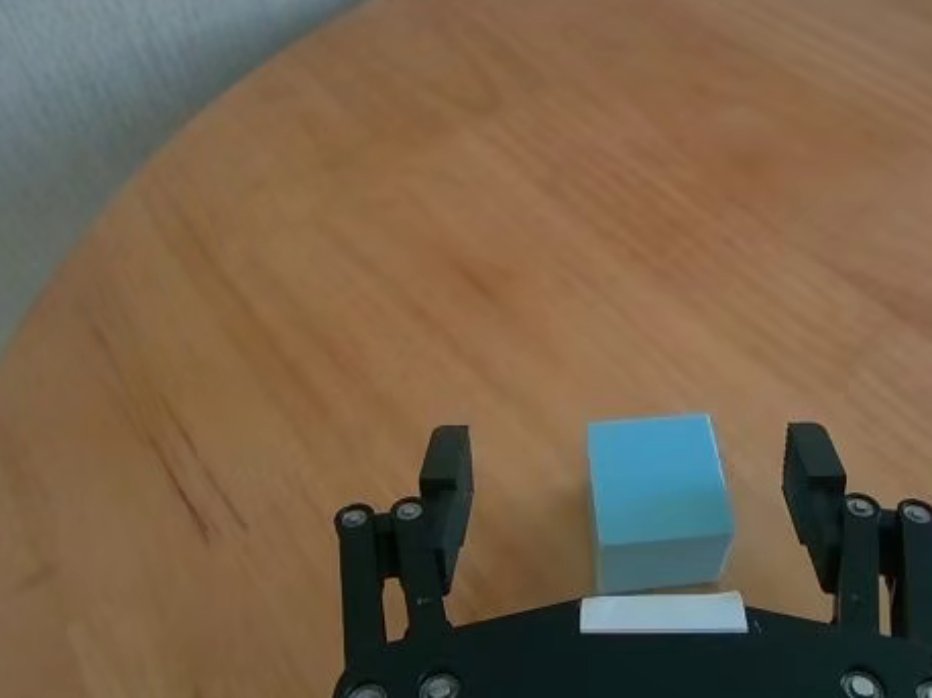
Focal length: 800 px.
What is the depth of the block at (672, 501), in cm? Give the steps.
Real size ≈ 3.0 cm
Edge pixels: (594, 507), (730, 498)
Apparent size = √((730 - 594)² + (507 - 498)²) = 136 px
Distance = focal length × real size / apparent size = 800 × 3.0 / 136 = 17.6 cm
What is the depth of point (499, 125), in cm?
31.8
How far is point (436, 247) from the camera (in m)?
0.273
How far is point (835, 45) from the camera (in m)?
0.352
